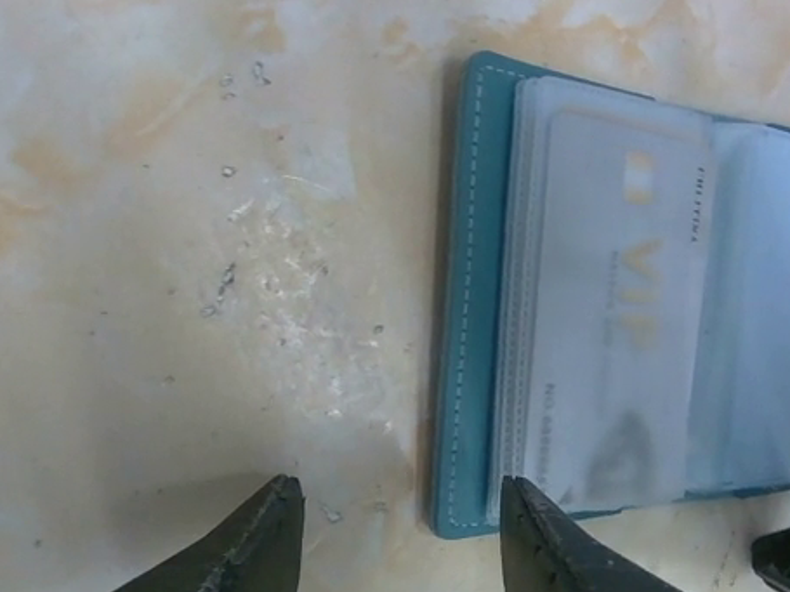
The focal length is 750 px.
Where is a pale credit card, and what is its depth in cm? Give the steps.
Pixel: (627, 177)
Edge pixels: (604, 509), (632, 123)
Size in the image = sqrt((632 - 604)^2 + (509 - 123)^2) = 387 px
Actual size: about 9.0 cm
Depth = focal length * actual size / size in the image = 750 * 9.0 / 387 = 17.4 cm
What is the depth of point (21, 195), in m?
0.124
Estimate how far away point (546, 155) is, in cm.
15.7
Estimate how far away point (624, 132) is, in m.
0.167
